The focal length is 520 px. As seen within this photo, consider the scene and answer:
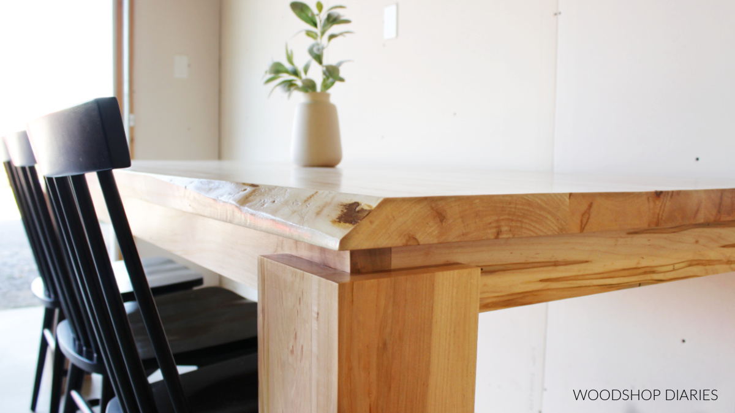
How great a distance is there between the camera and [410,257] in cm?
40

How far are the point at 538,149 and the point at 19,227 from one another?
398 cm

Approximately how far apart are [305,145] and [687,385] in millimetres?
1002

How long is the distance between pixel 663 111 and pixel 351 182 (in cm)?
79

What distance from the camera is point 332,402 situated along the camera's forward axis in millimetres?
358

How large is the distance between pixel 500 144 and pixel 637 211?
35.6 inches

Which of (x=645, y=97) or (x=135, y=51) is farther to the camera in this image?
(x=135, y=51)

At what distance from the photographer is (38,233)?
109cm

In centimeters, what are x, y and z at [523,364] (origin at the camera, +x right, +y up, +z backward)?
(40, -41, -135)

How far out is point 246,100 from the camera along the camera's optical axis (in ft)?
8.74

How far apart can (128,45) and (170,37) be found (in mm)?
225

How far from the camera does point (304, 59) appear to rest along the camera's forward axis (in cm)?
221

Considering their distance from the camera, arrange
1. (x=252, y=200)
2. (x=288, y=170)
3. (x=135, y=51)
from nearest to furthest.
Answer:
(x=252, y=200)
(x=288, y=170)
(x=135, y=51)

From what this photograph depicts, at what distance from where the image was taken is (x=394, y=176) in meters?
0.76

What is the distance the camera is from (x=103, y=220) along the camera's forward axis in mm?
1232

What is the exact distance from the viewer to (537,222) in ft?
1.38

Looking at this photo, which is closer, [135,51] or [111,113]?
[111,113]

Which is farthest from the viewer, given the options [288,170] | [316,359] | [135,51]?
[135,51]

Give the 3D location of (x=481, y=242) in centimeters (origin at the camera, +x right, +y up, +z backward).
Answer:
(10, -3, -45)

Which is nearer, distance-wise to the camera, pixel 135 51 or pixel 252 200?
pixel 252 200

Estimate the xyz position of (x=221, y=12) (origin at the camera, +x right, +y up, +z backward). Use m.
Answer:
(-0.80, 1.06, -2.86)

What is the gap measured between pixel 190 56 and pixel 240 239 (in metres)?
2.48

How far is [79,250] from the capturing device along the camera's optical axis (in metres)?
0.63
